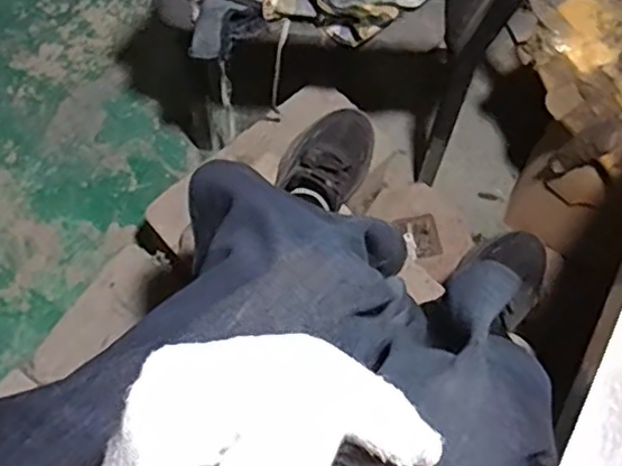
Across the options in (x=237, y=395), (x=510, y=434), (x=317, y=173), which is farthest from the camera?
(x=317, y=173)

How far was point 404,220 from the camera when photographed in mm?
1247

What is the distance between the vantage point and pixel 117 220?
1287mm

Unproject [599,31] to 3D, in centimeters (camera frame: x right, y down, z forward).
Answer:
(41.6, -29.0, 94.9)

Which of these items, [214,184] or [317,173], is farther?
[317,173]

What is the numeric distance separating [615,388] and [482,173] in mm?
894

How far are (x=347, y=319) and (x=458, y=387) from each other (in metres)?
0.079

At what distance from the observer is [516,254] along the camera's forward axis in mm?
965

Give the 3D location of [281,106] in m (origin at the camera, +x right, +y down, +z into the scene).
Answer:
(-0.049, -0.214, 1.143)

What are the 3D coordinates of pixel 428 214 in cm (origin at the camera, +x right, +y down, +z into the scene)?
(21.7, -3.5, 125.0)

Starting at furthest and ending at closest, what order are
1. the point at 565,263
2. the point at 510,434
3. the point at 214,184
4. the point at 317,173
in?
the point at 565,263, the point at 317,173, the point at 214,184, the point at 510,434

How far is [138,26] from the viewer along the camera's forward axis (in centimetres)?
135.9

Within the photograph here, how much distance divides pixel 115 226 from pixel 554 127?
0.840 meters

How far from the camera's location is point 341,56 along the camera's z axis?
4.214ft

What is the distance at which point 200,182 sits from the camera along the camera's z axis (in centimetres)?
60.0

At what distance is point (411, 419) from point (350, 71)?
1113 millimetres

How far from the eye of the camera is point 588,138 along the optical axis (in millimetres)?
954

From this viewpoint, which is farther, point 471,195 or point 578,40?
point 471,195

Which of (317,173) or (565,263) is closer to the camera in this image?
(317,173)

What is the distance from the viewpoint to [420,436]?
0.847 ft

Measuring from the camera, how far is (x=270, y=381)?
25.1cm

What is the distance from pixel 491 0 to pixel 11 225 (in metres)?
0.916

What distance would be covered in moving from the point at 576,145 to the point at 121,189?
80.5cm
